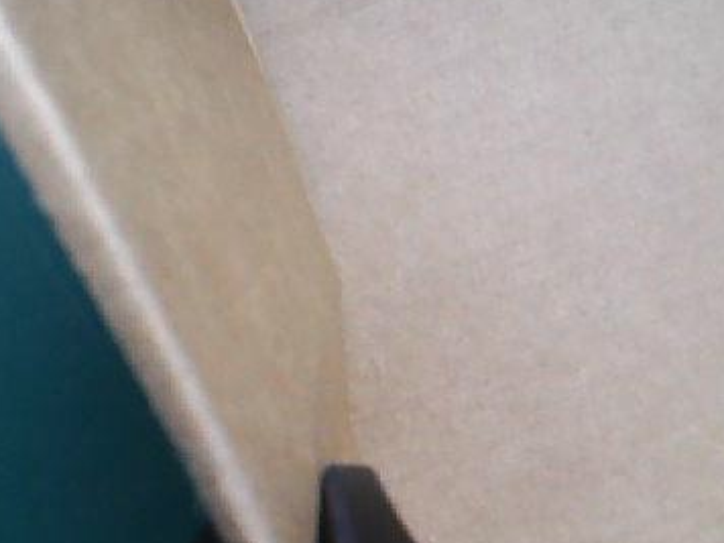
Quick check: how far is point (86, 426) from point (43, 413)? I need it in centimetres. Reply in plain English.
As the crow flies, point (86, 426) to point (43, 413) is 0.8 centimeters.

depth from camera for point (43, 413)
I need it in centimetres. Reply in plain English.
The image puts point (43, 413) at a depth of 19.0 centimeters.

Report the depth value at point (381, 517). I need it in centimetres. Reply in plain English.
The distance between the lens and point (381, 517) is 10.3 centimeters.

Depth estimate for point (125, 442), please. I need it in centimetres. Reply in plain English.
The distance from the camera to point (125, 442) is 19.2 centimeters.

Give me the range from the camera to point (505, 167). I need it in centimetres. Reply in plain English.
In this image, the depth of point (505, 167) is roughly 18.8 centimeters.

